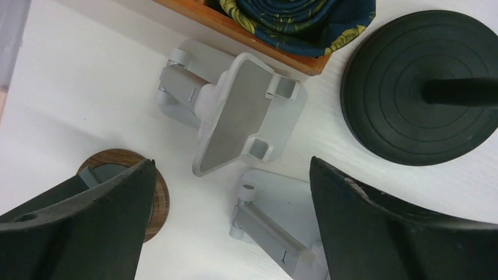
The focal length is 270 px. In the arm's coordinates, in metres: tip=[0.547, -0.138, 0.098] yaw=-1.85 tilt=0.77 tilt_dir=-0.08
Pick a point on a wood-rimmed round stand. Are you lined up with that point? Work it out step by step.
Wood-rimmed round stand: pixel (162, 199)
Spot straight below the gripper: (240, 153)
Offset right in the picture ≈ -0.079 m
Offset up in the picture ≈ -0.055 m
Picture right, in the arm's axes = (cos(yaw), sin(yaw)) = (cos(-1.85), sin(-1.85)) = (-0.276, -0.961)
Picture up, in the arm's axes = (-sin(yaw), cos(yaw)) = (0.961, -0.276)
Move = offset right × picture right + offset up × picture up = -0.079 × (-0.276, -0.961) + (-0.055) × (0.961, -0.276) = (-0.031, 0.091) m
Goal = tip + move = (0.547, -0.138) + (-0.031, 0.091) = (0.516, -0.047) m
Distance to move = √((-0.031)² + 0.091²) = 0.096 m
Lined up (within 0.02 m)? 0.096 ≥ 0.02, so no
